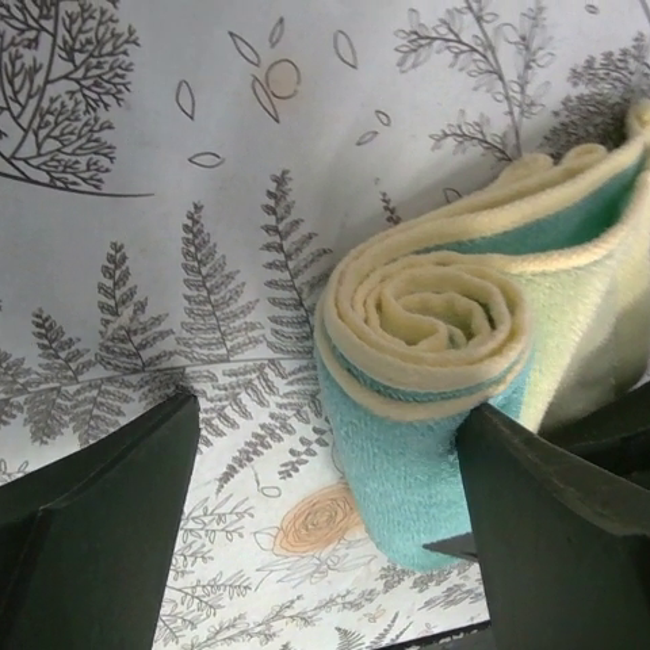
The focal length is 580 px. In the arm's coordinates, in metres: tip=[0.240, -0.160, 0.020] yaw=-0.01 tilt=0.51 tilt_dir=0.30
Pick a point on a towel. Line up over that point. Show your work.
Towel: pixel (486, 305)
Going straight down, the gripper lands at: (321, 401)
Error right in the picture ≈ 0.040 m
Error up in the picture ≈ 0.023 m
Picture right, in the arm's axes = (cos(yaw), sin(yaw)) = (cos(-0.01), sin(-0.01)) = (1.000, -0.010)
Picture up, in the arm's axes = (-sin(yaw), cos(yaw)) = (0.010, 1.000)
Move = error right * picture right + error up * picture up = 0.040 * (1.000, -0.010) + 0.023 * (0.010, 1.000) = (0.040, 0.023) m
Goal = tip + move = (0.240, -0.160) + (0.040, 0.023) = (0.280, -0.137) m
Length of the move = sqrt(0.040^2 + 0.023^2) = 0.046 m
Lined up before moving (within 0.02 m)? 0.046 >= 0.02, so no
